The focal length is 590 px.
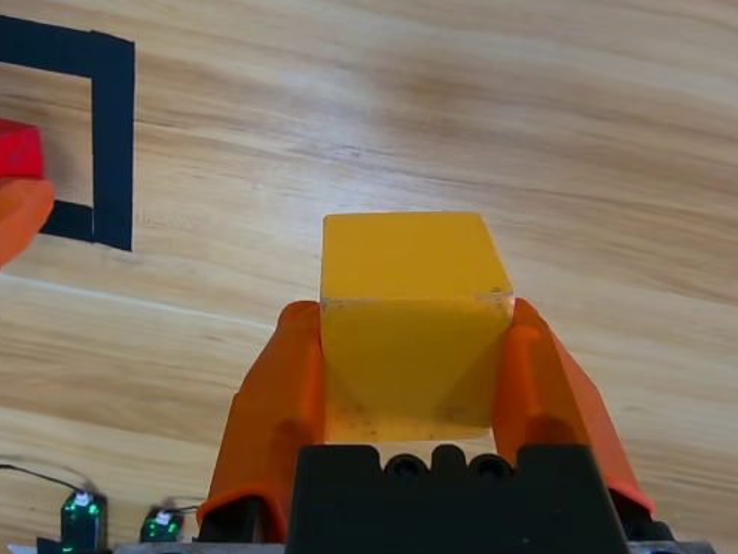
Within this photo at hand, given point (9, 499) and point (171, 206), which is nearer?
point (171, 206)

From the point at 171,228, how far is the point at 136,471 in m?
0.169

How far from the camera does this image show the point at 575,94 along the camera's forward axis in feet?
0.840

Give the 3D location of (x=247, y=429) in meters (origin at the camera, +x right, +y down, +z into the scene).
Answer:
(-0.021, 0.027, 0.102)

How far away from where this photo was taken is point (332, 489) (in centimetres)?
7.5

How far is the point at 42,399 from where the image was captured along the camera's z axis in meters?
0.348

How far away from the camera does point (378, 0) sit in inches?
9.71

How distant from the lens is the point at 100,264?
1.011 ft

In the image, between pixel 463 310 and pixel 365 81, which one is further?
pixel 365 81

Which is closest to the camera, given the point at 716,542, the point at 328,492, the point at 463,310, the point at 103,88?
the point at 328,492

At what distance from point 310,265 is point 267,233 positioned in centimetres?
2.7

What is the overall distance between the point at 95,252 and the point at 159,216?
0.043 metres

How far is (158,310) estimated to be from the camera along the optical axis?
31.7 cm

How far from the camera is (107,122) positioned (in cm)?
27.7

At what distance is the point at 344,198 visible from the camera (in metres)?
0.284

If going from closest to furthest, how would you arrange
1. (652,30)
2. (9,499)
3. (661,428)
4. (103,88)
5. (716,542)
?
(652,30)
(103,88)
(661,428)
(716,542)
(9,499)

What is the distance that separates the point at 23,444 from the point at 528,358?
362mm

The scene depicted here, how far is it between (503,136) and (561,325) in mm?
105

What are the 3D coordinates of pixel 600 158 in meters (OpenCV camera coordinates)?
(0.107, -0.055, 0.267)

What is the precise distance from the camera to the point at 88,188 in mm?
291

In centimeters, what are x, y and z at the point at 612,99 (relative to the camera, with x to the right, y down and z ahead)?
(10.8, -7.9, 25.6)

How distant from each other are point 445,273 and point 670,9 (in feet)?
0.623

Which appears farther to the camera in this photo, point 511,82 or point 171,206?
point 171,206
